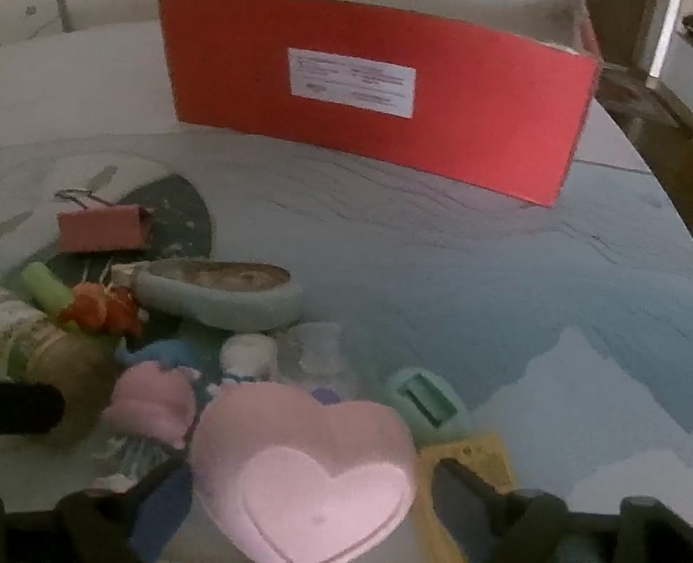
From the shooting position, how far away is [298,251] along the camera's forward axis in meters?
0.274

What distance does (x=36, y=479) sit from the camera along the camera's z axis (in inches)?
6.83

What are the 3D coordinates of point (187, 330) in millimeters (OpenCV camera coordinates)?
(-71, 21, 227)

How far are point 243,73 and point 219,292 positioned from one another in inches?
7.00

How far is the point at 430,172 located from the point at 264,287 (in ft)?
0.524

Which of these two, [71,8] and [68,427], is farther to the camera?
[71,8]

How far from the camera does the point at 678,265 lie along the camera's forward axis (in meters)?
0.285

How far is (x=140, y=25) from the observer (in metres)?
0.564

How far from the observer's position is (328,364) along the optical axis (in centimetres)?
22.3

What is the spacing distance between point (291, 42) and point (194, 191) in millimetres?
109

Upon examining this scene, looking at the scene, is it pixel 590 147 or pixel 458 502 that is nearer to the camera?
pixel 458 502

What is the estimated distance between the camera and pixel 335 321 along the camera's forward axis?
0.242 m

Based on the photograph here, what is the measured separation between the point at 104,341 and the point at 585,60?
266 mm

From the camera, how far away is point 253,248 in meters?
0.274

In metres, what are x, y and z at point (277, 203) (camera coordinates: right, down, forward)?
(-0.039, -0.046, 0.302)

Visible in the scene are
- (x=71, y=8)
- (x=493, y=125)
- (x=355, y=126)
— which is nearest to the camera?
(x=493, y=125)

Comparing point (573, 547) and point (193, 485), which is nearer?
point (573, 547)

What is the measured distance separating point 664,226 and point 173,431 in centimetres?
32.7

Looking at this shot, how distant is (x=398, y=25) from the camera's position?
0.261 meters

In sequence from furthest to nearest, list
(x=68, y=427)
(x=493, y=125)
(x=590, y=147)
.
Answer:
(x=590, y=147)
(x=493, y=125)
(x=68, y=427)

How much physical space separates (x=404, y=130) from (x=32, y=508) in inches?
11.07

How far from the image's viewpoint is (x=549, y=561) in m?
0.073

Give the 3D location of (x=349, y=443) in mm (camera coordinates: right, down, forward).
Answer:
(1, 44, 139)
